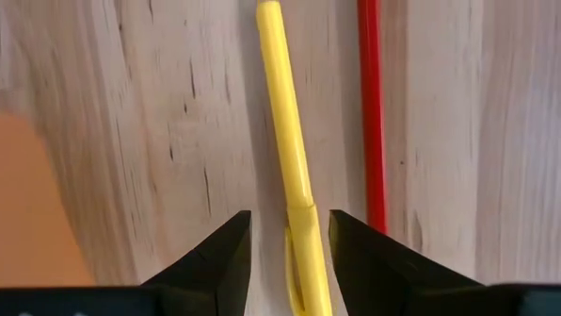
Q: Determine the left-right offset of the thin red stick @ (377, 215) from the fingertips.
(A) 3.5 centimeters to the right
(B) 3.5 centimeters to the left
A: A
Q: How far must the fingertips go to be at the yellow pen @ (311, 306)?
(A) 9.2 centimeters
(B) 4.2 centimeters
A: B
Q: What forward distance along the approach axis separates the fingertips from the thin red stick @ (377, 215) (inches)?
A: 0.6 inches.
